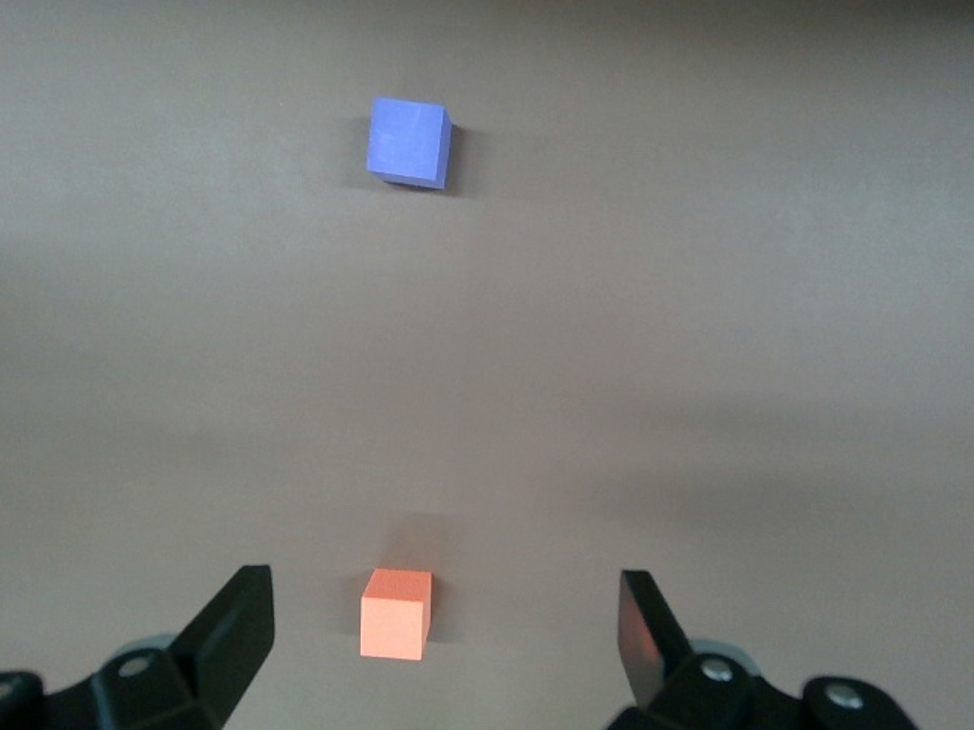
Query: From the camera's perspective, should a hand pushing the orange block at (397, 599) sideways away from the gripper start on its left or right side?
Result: Right.
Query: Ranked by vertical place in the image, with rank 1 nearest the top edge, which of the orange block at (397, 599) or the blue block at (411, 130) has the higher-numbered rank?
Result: The orange block.
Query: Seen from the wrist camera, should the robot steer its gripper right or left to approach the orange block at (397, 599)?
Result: Left.
